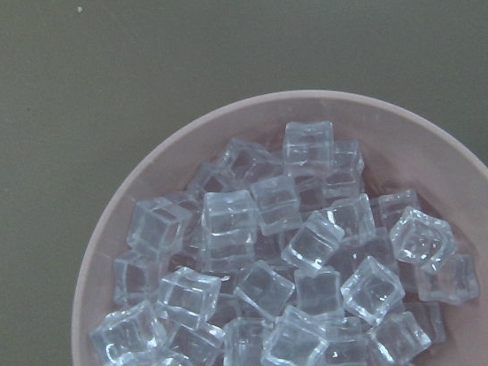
open gripper how much for the ice near (372, 291)? [millimetres] Return JSON.
Answer:
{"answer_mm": 25}
Estimate depth: the ice near (372, 291). [millimetres] Return JSON.
Answer:
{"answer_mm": 208}
